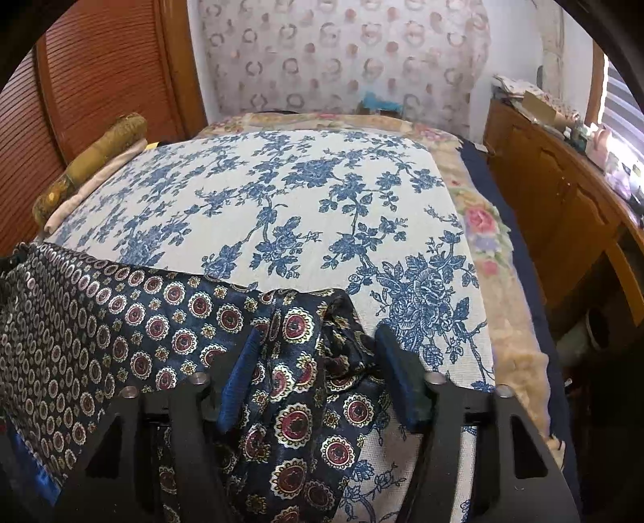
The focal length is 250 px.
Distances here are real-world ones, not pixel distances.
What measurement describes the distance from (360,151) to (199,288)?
0.778ft

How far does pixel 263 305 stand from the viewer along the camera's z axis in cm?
12.5

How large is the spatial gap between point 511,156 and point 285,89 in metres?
1.796

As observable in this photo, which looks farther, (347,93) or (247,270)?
(347,93)

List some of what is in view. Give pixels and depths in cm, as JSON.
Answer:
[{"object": "garment", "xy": [121, 314], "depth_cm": 12.8}]

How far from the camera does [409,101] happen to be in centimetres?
151.3

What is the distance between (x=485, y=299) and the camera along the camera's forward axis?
43.2 centimetres

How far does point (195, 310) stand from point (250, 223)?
0.296ft

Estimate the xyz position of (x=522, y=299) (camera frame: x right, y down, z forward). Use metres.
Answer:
(0.479, 0.076, 0.420)

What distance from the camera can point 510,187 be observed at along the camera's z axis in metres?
1.202

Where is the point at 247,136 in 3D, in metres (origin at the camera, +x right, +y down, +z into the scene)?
(-0.101, -0.197, 0.328)

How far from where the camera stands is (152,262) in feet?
0.572

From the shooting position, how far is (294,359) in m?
0.094

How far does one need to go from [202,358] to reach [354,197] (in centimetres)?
17.4

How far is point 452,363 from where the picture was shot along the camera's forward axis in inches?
4.59

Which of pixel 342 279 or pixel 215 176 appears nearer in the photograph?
pixel 342 279

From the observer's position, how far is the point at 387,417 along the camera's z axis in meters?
0.101

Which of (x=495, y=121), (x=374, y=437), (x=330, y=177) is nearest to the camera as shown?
(x=374, y=437)
